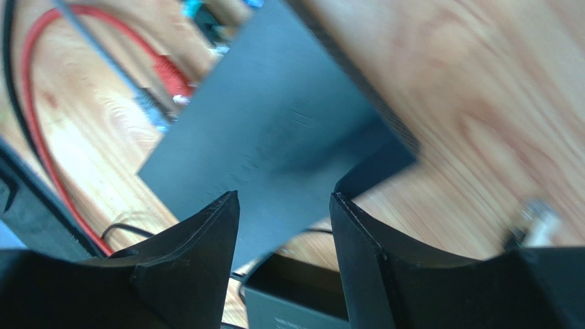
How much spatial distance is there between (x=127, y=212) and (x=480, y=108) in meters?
0.296

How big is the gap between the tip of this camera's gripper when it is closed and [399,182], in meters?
0.063

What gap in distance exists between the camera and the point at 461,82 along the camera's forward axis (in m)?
0.132

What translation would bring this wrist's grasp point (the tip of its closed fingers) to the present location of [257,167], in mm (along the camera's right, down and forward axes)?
(-17, -15, 16)

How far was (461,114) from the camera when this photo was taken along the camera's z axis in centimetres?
13.7

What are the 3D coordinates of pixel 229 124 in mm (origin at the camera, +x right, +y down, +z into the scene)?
(-32, -21, 161)

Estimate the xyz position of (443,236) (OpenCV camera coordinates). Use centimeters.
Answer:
(8.7, 4.1, 16.5)

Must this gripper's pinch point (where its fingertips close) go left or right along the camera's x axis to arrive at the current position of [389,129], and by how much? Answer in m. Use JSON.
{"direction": "right", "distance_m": 0.044}

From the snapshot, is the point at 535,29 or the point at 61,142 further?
the point at 61,142

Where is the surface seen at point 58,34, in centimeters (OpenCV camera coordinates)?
(-17.4, -9.8, 22.0)

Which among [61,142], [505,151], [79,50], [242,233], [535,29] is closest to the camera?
[535,29]

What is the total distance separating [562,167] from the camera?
5.10 inches

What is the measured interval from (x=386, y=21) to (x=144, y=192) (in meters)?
0.231

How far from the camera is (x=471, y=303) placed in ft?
0.146

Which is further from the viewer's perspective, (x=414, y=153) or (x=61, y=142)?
(x=61, y=142)

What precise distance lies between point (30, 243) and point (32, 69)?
0.272 m

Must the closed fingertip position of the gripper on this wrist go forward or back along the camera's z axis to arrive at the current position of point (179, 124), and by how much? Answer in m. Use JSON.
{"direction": "forward", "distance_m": 0.025}

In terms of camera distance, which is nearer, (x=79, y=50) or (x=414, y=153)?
(x=414, y=153)

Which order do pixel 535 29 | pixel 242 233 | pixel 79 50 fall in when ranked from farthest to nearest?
pixel 79 50 → pixel 242 233 → pixel 535 29

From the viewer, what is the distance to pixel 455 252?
0.544 ft

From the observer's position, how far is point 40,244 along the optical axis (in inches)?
15.24

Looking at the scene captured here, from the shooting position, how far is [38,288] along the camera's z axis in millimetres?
36

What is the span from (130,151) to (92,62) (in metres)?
0.072

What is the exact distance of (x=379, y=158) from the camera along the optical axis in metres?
0.135

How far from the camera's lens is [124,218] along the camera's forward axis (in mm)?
289

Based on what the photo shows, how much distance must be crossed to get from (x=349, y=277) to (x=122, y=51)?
0.671ft

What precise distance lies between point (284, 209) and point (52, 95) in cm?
23.6
